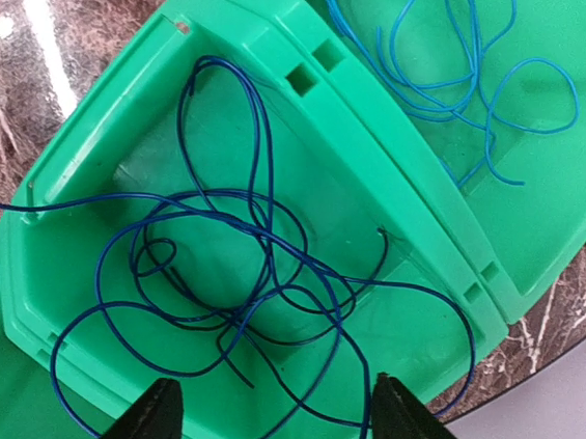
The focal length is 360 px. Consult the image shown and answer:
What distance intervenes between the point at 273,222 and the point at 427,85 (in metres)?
0.103

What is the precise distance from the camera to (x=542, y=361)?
257 mm

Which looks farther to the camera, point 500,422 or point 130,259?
point 500,422

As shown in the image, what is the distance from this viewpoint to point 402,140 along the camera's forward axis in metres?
0.092

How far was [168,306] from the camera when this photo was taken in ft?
0.517

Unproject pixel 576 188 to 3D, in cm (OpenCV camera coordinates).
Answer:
(12.7, -1.3, 12.4)

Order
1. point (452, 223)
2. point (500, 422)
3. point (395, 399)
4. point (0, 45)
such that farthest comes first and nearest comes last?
point (500, 422) > point (0, 45) > point (452, 223) > point (395, 399)

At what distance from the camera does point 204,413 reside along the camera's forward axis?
0.121m

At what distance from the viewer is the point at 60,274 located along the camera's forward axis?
0.112m

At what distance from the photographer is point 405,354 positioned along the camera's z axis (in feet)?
0.470

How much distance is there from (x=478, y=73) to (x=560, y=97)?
47 mm

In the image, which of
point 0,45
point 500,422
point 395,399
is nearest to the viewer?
point 395,399

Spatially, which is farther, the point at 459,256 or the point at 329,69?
the point at 459,256

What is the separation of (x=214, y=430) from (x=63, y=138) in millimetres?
129

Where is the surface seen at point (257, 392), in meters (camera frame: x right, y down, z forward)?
(-0.016, 0.084, 0.159)

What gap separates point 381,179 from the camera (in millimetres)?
93

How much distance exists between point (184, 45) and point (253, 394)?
0.152 m

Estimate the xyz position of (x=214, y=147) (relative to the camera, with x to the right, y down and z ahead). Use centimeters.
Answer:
(-3.6, -3.3, 15.9)

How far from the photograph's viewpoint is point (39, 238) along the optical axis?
11.3 cm

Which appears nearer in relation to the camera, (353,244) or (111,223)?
(111,223)

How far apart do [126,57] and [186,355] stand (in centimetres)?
12.2

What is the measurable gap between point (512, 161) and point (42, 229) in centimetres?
23.3

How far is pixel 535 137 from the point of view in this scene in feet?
0.544
